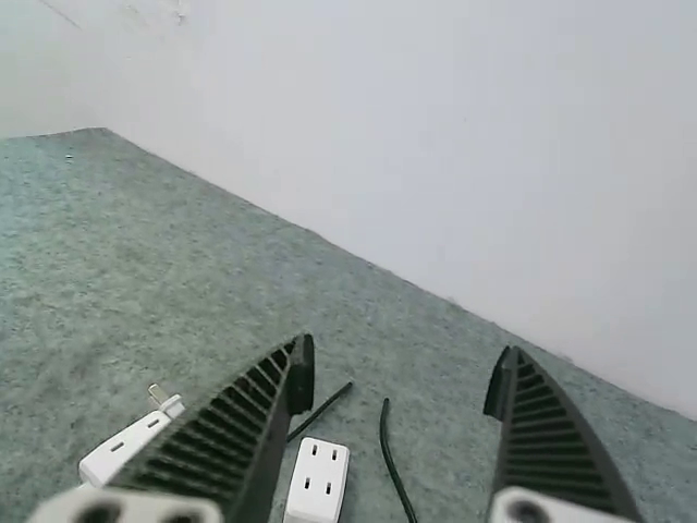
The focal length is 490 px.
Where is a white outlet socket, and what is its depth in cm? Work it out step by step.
Position in the image: (316, 481)
Endpoints: (292, 479), (345, 488)
Size in the image = sqrt((345 - 292)**2 + (488 - 479)**2) = 54 px
Real size ~ 2.9 cm
Depth = focal length * real size / size in the image = 490 * 2.9 / 54 = 26.3 cm
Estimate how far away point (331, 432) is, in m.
0.330
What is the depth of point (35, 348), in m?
0.333
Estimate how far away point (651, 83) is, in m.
0.387
